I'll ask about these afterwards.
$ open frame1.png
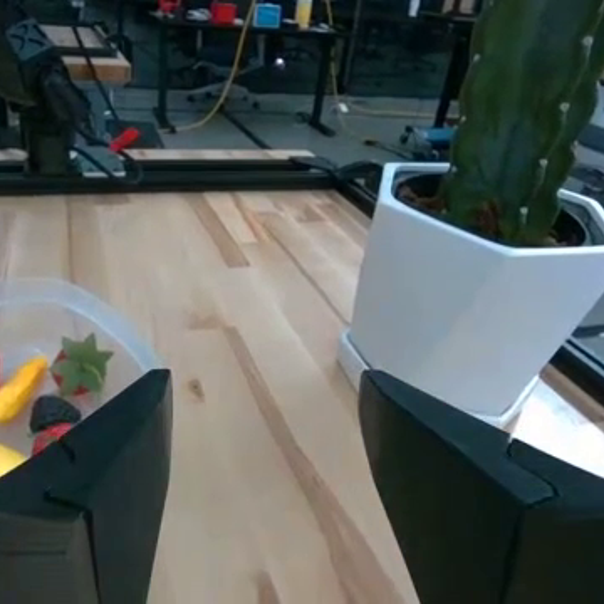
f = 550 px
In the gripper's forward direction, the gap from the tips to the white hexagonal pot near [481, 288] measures 16.2cm.
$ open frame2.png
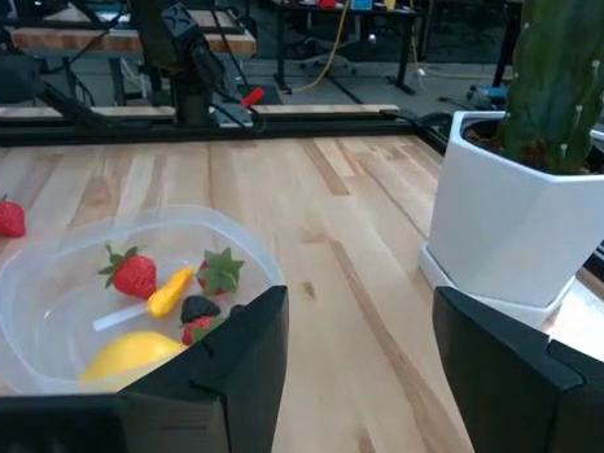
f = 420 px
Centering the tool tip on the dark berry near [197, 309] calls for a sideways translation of 10.6cm left.
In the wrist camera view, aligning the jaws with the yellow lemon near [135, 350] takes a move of 12.1cm left and 8.8cm down.
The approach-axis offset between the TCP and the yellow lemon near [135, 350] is 9.9cm.
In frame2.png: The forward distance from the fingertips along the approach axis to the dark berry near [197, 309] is 16.1cm.
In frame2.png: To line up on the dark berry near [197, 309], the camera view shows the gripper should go down.
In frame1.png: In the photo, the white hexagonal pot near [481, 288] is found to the right of the gripper.
